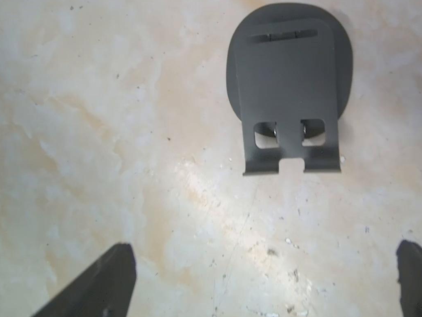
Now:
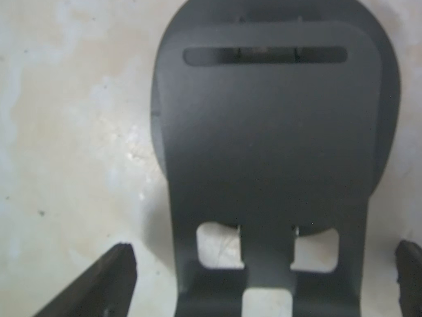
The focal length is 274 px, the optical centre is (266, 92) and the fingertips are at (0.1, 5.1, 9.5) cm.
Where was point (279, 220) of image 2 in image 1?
[293, 116]
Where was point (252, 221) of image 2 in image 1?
[280, 118]
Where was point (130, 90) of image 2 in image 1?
[216, 67]
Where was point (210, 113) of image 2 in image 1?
[258, 67]
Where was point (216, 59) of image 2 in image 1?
[259, 40]
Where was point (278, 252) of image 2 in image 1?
[296, 135]
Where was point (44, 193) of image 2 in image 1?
[170, 127]
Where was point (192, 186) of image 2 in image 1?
[251, 103]
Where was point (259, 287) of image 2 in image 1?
[287, 157]
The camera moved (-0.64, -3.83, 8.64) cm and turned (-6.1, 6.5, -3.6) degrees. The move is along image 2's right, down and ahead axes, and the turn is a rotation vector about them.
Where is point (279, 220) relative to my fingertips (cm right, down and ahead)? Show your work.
In image 1: (293, 116)
Lens distortion: small
Corrected for the turn = (293, 116) rotated by (6.1, -6.5, 3.6) degrees = (261, 87)
Shift in y = 87 - 220 = -133 px
Pixels from centre = 87 - 92 = -5 px
Depth = (focal length * move down - pixels from centre * move ahead) / shift = (274 * (-3.83) - (-5) * 8.64) / (-133) = (-1049.42 - (-43.2)) / (-133) = -1006.22 / (-133) = 7.6 cm
Right of the camera ≈ 0.4 cm
Down from the camera ≈ 3.3 cm
Offset = (right, down, depth) - fingertips = (0.4, 3.3, 7.6) - (0.1, 5.1, 9.5) = (0.3, -1.8, -1.9) cm
Is that point where the fingertips would close? no
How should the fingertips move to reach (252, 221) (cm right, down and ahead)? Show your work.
In image 1: (280, 118)
Lens distortion: small
Corrected for the turn = (280, 118) rotated by (6.1, -6.5, 3.6) degrees = (248, 89)
Shift in y = 89 - 221 = -132 px
Pixels from centre = 89 - 92 = -3 px
Depth = (focal length * move down - pixels from centre * move ahead) / shift = (274 * (-3.83) - (-3) * 8.64) / (-132) = (-1049.42 - (-25.92)) / (-132) = -1023.5 / (-132) = 7.8 cm
Right of the camera ≈ -0.4 cm
Down from the camera ≈ 3.4 cm
Offset = (right, down, depth) - fingertips = (-0.4, 3.4, 7.8) - (0.1, 5.1, 9.5) = (-0.5, -1.7, -1.7) cm
Is that point where the fingertips would close? no
